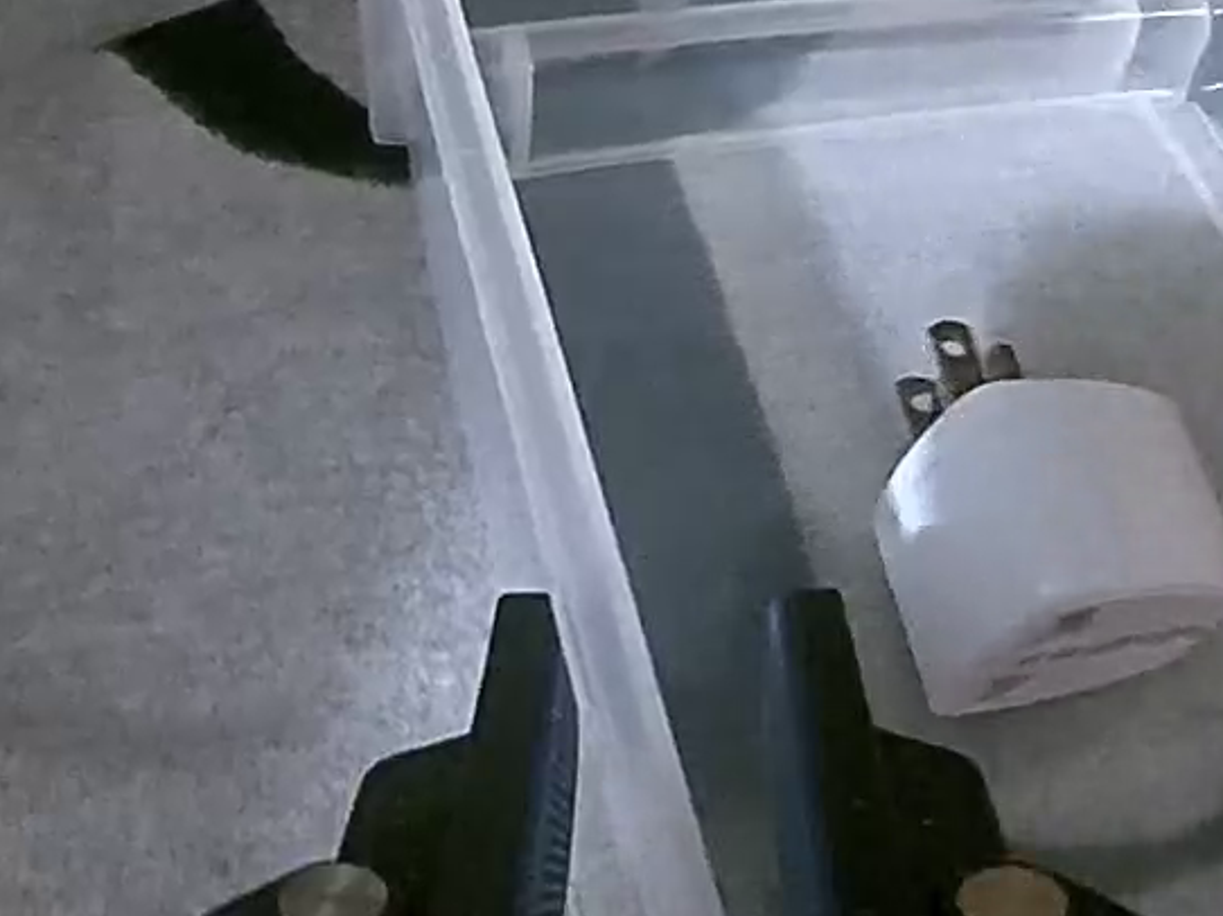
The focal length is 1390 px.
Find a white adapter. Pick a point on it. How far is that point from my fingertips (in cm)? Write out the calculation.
Where the fingertips would meet: at (674, 651), depth ~ 13.1 cm
White adapter: at (1057, 544), depth ~ 14.9 cm
Forward = object depth - fingertip depth = 14.9 - 13.1 = 1.8 cm
Right of the fingertips ~ 4.3 cm
Down from the fingertips ~ -0.6 cm
Total distance = sqrt(forward**2 + right**2 + down**2) = sqrt(1.8**2 + 4.3**2 + (-0.6)**2) = 4.7 cm
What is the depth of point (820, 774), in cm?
9.1
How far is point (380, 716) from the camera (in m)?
0.166
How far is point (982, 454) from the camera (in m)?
0.157
